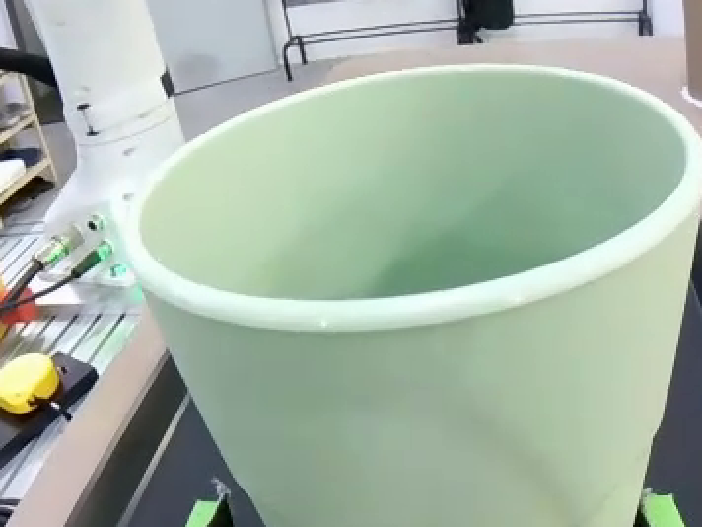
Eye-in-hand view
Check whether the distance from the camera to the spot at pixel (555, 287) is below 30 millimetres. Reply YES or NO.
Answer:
NO.
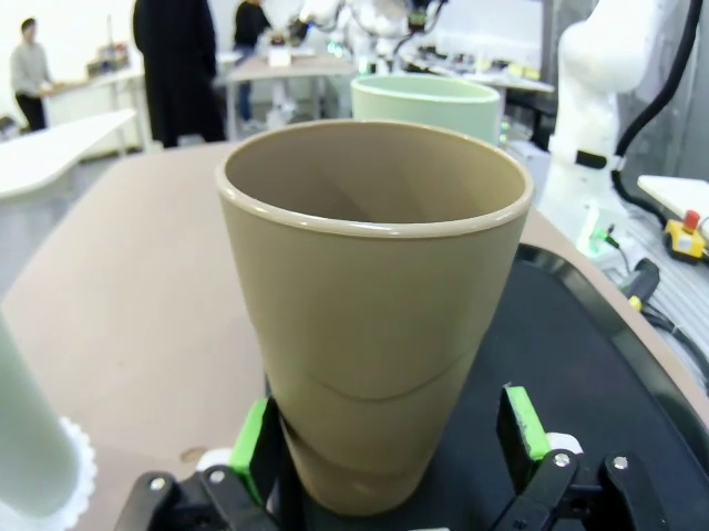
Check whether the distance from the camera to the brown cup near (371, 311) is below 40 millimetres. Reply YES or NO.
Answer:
NO.
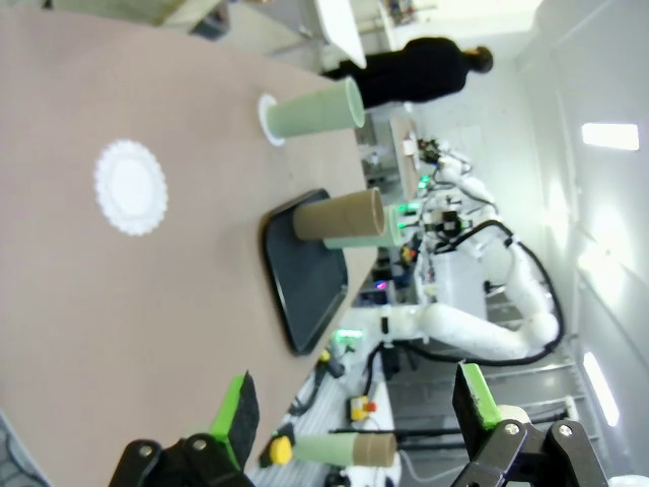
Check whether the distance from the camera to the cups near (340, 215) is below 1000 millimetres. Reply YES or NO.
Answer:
YES.
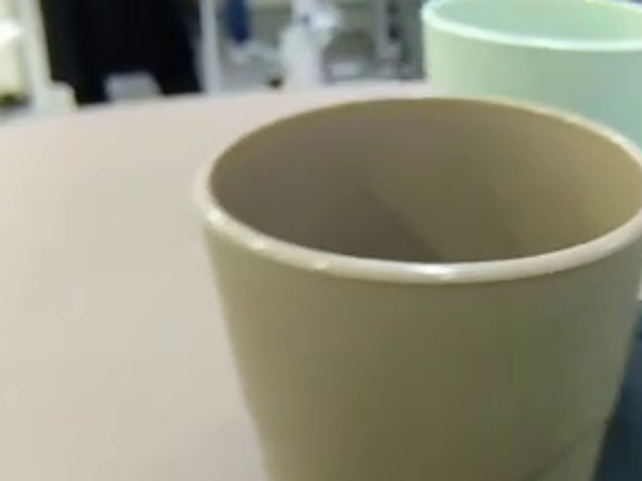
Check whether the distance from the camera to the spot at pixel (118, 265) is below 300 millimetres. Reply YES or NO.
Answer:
NO.
